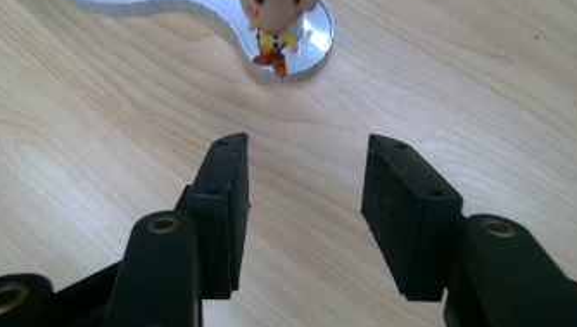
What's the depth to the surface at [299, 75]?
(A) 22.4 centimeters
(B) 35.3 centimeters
(A) 22.4 centimeters
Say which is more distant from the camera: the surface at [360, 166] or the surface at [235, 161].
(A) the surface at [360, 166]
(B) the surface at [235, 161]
(A) the surface at [360, 166]
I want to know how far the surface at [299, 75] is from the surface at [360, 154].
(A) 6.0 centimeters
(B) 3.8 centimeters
(A) 6.0 centimeters
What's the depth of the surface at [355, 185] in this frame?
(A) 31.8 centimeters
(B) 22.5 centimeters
(B) 22.5 centimeters
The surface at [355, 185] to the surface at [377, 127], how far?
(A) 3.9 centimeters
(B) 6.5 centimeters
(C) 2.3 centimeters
(A) 3.9 centimeters
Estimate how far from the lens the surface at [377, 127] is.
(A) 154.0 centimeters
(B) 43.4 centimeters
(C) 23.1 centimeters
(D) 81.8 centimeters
(C) 23.1 centimeters
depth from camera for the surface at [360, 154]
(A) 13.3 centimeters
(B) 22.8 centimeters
(B) 22.8 centimeters
